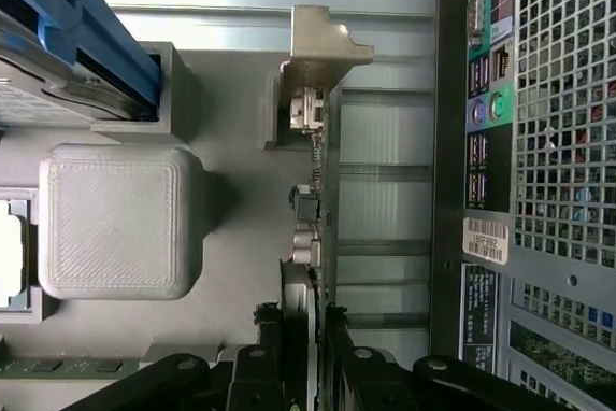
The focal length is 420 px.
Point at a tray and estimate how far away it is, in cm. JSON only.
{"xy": [118, 217], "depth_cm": 7.4}
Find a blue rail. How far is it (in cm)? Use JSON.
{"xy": [75, 9], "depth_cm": 9.2}
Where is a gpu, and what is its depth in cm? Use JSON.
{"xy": [311, 213], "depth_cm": 14.9}
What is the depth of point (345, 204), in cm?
22.2
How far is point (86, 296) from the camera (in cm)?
7.5
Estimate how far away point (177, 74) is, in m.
0.181
